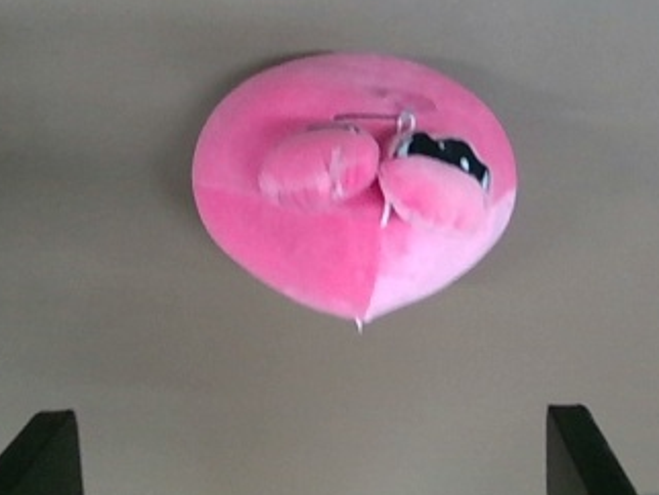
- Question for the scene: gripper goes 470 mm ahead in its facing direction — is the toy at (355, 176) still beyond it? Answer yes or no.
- No
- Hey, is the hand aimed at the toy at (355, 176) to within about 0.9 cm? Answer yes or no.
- No
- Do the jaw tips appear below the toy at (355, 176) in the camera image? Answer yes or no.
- Yes
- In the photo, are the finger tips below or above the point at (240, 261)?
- Below
